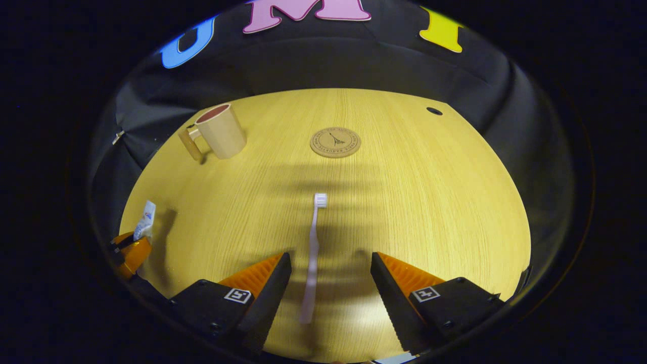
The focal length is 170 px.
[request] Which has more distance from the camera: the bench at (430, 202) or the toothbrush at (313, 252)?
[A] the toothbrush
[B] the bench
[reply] [B]
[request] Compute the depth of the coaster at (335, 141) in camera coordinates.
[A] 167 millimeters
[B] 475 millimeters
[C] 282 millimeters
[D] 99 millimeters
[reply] [C]
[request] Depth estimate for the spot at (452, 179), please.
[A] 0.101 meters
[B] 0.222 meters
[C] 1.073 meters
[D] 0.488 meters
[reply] [B]
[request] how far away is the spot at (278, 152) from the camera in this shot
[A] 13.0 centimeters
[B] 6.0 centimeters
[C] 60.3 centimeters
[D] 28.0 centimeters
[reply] [D]
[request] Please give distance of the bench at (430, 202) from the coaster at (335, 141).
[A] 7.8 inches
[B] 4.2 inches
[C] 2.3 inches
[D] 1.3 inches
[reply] [A]
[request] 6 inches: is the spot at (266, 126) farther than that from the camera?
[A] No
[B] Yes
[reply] [B]
